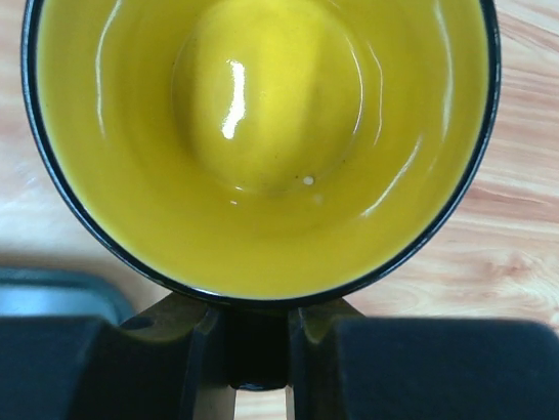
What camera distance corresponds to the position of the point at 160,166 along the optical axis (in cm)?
11.3

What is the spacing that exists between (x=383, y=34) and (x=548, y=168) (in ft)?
0.888

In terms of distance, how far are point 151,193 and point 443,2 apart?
82 mm

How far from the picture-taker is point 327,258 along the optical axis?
94 mm

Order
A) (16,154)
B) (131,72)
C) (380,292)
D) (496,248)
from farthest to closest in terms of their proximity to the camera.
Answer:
(496,248) > (380,292) > (16,154) > (131,72)

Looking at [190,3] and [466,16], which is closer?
[466,16]

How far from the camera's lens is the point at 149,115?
11.6 cm

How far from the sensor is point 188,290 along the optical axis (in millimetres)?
85

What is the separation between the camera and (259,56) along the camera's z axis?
0.432 feet

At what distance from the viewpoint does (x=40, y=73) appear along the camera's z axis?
75 millimetres

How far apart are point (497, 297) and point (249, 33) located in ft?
0.920

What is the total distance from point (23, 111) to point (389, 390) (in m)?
0.256

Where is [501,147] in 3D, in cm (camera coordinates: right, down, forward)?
(16.8, -4.8, 29.8)

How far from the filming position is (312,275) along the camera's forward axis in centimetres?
9.0

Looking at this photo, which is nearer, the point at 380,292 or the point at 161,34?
the point at 161,34

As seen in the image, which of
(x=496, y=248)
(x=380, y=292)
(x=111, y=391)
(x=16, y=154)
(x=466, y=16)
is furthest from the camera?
(x=496, y=248)

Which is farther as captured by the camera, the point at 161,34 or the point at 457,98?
the point at 161,34

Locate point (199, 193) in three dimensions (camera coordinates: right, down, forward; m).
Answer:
(-0.024, -0.005, 0.121)

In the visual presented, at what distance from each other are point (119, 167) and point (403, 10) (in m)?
0.080

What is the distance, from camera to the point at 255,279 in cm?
9.2

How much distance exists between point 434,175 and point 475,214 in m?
0.235

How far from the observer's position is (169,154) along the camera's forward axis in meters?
0.121

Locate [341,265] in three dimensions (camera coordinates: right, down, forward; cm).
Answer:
(1.4, 1.2, 9.0)
